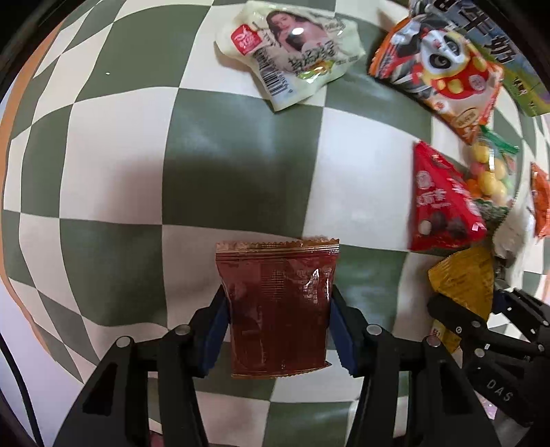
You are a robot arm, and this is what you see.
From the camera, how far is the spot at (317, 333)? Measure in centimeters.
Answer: Approximately 10.2 cm
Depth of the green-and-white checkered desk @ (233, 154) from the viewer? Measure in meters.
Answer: Approximately 0.105 m
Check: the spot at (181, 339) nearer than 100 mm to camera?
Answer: Yes
